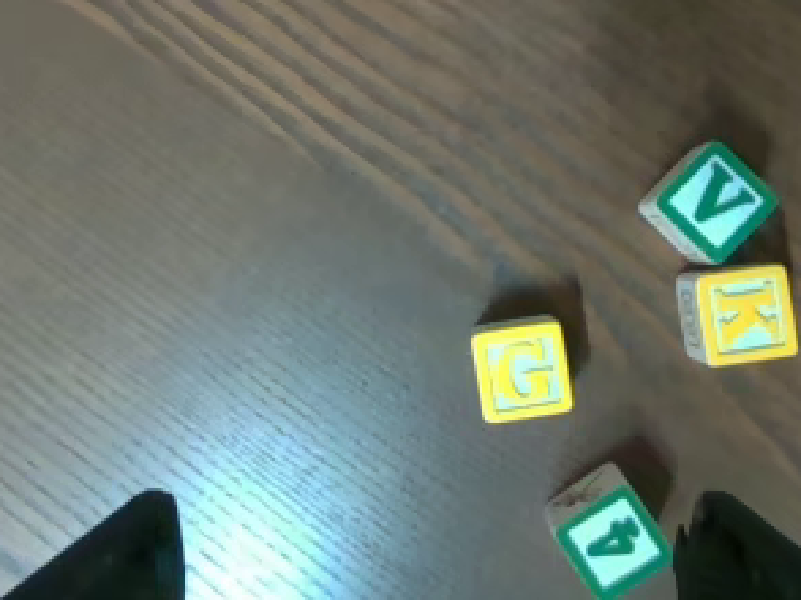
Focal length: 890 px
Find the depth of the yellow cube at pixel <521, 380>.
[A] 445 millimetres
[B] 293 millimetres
[B]
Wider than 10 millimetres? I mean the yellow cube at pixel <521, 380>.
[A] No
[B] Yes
[B]
